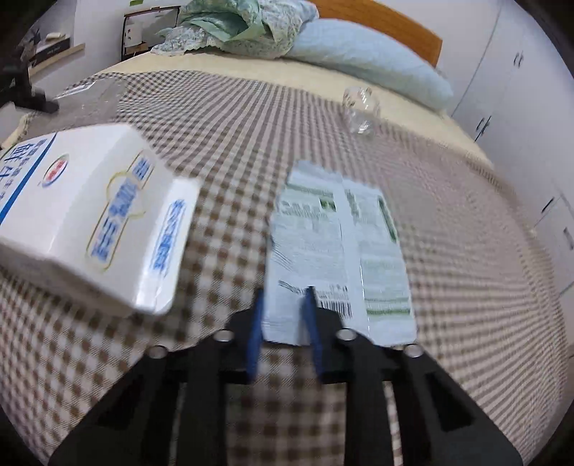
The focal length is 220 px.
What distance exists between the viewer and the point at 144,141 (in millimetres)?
77

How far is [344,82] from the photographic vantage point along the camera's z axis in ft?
1.882

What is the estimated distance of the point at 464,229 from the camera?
23.4cm

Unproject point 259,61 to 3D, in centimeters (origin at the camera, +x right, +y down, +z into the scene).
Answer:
(-8.5, -58.3, 55.2)

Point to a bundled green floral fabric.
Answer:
[244,32]

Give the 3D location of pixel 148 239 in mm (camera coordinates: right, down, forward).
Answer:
(-53, 1, 74)

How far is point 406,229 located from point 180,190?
201 mm

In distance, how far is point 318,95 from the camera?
0.395 metres

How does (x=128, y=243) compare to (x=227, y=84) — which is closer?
(x=128, y=243)

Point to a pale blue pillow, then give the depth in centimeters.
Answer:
[369,68], 66.0 centimeters

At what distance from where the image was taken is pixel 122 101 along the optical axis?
22.4 centimetres

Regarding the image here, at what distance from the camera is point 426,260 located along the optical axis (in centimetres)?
18.0

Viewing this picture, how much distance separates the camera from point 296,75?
0.486 m

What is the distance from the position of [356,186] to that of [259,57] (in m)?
0.709

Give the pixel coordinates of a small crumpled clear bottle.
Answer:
[360,107]

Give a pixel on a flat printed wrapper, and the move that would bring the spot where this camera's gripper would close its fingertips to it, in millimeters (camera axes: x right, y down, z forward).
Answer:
[337, 251], offset (36, -27, 27)

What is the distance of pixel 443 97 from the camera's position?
681 mm

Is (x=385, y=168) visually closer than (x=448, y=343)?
No

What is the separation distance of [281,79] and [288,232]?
0.466m

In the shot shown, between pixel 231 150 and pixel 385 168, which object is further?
pixel 385 168

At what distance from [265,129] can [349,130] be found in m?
0.149
